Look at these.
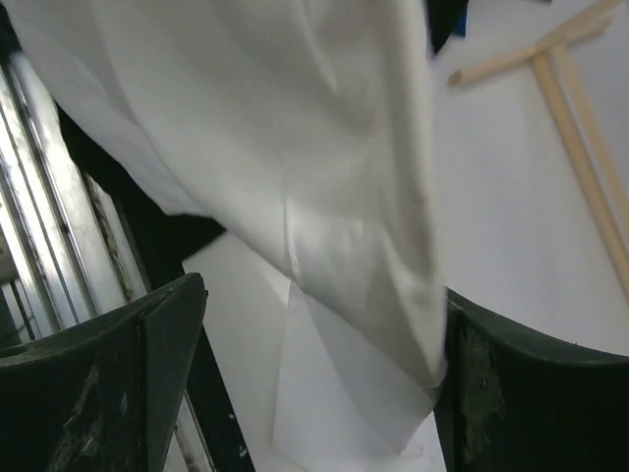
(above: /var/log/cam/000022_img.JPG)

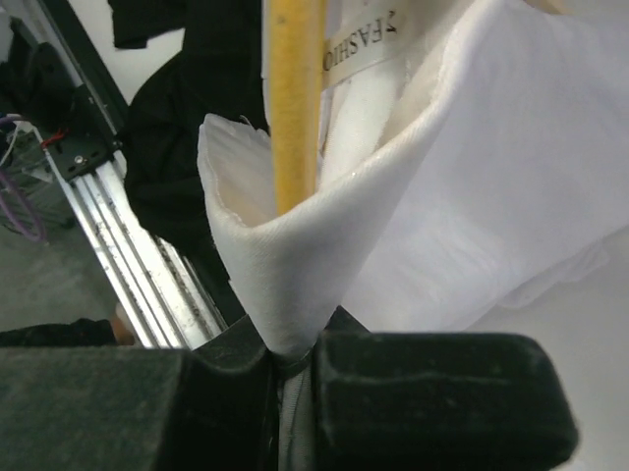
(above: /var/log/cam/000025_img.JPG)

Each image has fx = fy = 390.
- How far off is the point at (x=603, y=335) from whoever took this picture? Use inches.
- The distance from the camera to the point at (x=603, y=335) is 16.5 inches.
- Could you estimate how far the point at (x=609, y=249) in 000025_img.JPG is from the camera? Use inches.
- Along the camera's viewing axis, the point at (x=609, y=249) in 000025_img.JPG is 16.9 inches out.
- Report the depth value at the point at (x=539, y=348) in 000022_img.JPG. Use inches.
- The z-distance from the camera to the point at (x=539, y=348) in 000022_img.JPG is 2.9 inches.
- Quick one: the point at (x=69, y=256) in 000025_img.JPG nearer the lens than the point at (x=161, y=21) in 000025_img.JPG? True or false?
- false
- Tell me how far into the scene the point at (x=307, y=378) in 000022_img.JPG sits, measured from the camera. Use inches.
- The range from the camera to the point at (x=307, y=378) in 000022_img.JPG is 15.2 inches.
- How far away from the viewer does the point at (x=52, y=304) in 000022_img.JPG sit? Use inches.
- Looking through the camera, the point at (x=52, y=304) in 000022_img.JPG is about 12.9 inches away.
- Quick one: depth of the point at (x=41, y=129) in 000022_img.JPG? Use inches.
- The camera's distance to the point at (x=41, y=129) in 000022_img.JPG comes out to 13.2 inches.
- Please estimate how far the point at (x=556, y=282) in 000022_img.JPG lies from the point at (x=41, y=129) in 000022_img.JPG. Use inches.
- Going straight from the point at (x=556, y=282) in 000022_img.JPG to the point at (x=41, y=129) in 000022_img.JPG covers 23.0 inches.
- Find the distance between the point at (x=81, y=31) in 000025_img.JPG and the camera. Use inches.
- The camera is separated from the point at (x=81, y=31) in 000025_img.JPG by 21.3 inches.
